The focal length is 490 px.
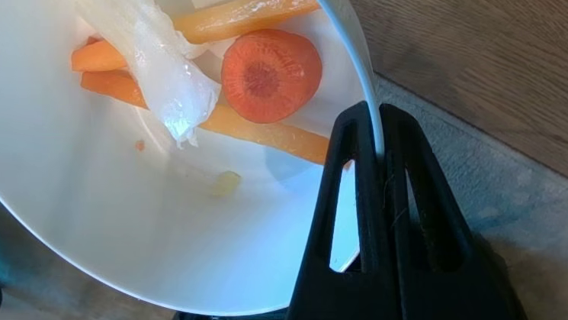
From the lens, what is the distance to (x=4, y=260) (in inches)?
44.62

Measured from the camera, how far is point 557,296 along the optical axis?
82.1 cm

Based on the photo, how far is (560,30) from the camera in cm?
47.1

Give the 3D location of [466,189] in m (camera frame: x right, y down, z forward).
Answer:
(0.256, 0.042, 0.663)

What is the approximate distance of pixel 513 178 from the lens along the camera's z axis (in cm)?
63.4

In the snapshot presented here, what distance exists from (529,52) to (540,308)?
1.876 feet

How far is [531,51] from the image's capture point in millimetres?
496

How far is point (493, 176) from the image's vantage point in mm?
639

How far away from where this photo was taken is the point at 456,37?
50.6 centimetres

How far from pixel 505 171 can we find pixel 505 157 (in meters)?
0.03

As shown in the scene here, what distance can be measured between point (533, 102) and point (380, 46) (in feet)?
0.63

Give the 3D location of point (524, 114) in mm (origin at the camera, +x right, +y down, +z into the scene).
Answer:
(289, -53, 557)

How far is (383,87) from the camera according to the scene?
57.2 centimetres

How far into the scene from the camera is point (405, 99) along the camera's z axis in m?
0.57

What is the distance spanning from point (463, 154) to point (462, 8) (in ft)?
0.69

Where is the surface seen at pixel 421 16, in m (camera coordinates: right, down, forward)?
(0.145, -0.151, 0.497)

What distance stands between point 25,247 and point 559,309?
1.05 meters
